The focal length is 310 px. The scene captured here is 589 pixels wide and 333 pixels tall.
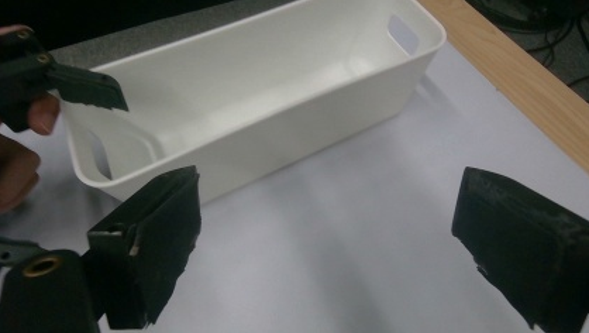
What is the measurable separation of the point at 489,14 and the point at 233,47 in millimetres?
1409

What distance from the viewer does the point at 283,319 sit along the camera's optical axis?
0.761 ft

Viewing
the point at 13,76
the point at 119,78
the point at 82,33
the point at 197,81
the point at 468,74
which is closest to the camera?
the point at 13,76

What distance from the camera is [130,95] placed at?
0.25m

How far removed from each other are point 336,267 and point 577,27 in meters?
1.69

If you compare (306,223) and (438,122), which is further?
(438,122)

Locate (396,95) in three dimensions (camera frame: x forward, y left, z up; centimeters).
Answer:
(26.5, -8.9, 6.2)

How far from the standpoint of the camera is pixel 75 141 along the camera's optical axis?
0.20m

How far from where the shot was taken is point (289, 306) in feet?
0.77

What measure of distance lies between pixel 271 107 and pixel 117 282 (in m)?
0.27

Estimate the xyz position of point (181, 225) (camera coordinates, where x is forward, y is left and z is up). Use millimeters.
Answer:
(77, 28, -15)

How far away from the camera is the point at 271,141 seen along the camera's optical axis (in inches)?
9.05

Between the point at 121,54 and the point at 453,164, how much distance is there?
1.42 meters

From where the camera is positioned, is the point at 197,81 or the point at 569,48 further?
the point at 569,48

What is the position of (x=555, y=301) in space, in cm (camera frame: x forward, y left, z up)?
(6.1, -5.3, -2.7)

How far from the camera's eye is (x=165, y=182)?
7.7cm

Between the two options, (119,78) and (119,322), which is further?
(119,78)

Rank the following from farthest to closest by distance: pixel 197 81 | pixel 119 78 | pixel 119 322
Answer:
1. pixel 197 81
2. pixel 119 78
3. pixel 119 322

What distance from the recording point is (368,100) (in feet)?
0.82

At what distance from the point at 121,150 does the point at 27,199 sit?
0.11 metres

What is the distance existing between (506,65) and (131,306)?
0.45 m

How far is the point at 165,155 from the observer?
0.29m

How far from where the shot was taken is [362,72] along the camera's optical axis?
1.104 feet
